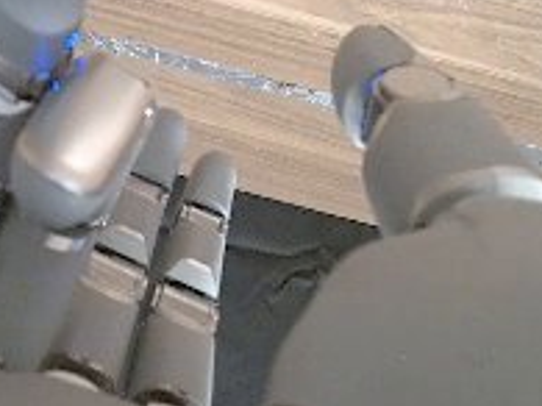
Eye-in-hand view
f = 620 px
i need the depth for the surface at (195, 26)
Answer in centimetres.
Depth: 30.6 cm.
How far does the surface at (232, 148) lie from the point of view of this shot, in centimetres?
It's 48.9 cm away.
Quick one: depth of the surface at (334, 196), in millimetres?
It's about 570 mm away.
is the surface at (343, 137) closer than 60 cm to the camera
Yes.
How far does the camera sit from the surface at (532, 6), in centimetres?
I'd say 26.1 cm.
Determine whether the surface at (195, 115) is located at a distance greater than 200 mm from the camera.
Yes.
